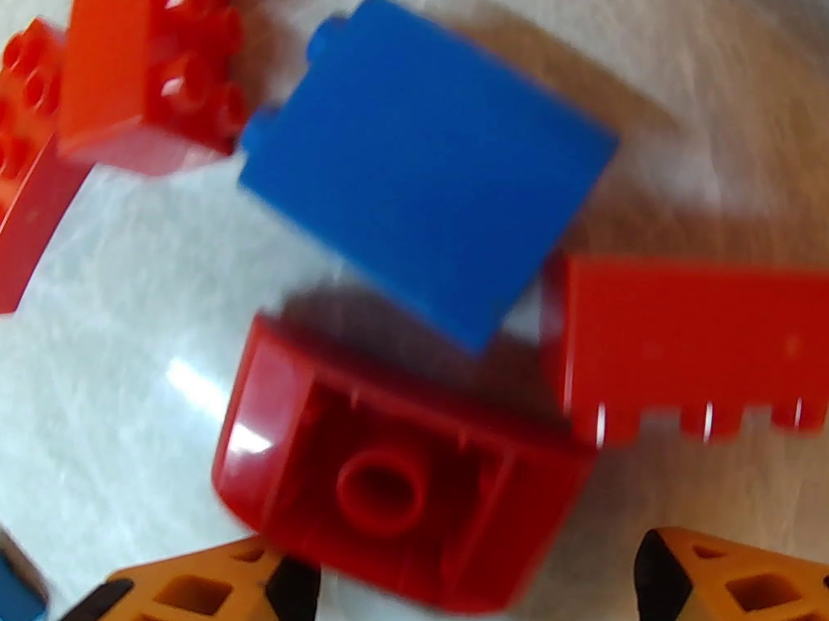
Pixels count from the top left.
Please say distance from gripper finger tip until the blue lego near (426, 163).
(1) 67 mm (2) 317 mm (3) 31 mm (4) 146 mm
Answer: (1) 67 mm
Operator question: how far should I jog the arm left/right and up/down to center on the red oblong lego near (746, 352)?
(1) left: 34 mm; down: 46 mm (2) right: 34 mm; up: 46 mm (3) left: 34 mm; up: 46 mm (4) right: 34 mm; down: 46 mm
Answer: (2) right: 34 mm; up: 46 mm
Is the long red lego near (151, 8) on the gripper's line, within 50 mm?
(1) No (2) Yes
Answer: (1) No
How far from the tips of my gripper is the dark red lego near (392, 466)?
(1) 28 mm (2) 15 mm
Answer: (1) 28 mm
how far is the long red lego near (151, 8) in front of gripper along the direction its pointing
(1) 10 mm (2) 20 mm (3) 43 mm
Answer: (2) 20 mm
